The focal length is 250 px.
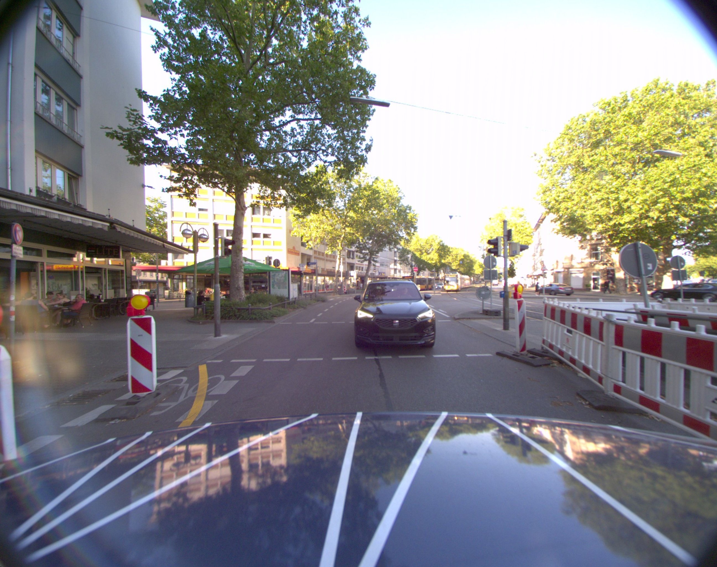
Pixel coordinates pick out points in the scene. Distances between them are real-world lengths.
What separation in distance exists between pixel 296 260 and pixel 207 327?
1011 inches

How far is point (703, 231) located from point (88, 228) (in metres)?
51.7

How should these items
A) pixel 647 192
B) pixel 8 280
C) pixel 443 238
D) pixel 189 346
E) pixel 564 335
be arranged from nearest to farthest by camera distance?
pixel 564 335, pixel 8 280, pixel 189 346, pixel 647 192, pixel 443 238

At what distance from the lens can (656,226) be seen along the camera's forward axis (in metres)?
26.1

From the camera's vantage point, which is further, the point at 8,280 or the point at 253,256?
the point at 253,256

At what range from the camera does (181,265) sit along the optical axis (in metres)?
28.4

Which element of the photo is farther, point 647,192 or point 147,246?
point 647,192

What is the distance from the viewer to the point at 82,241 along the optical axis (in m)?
11.1

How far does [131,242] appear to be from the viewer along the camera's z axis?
11751 mm

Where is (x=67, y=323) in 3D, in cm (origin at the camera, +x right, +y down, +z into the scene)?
(-1024, 129, 882)

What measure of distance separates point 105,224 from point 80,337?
3.62 metres

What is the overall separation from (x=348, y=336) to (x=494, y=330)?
15.7ft

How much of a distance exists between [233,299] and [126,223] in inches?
325

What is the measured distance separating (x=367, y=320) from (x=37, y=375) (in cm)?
641

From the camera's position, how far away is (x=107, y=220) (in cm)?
852

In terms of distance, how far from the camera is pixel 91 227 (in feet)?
25.7

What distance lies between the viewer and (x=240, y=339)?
25.4 feet

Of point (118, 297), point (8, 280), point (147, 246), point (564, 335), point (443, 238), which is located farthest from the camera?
point (443, 238)

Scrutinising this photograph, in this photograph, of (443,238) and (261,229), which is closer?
(261,229)

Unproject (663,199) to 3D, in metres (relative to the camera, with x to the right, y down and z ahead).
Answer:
(24.97, -7.10, 20.71)

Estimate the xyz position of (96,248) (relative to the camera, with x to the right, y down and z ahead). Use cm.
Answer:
(-1202, -174, 1149)

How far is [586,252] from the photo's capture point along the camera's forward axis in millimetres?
39306

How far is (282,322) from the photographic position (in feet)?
35.3
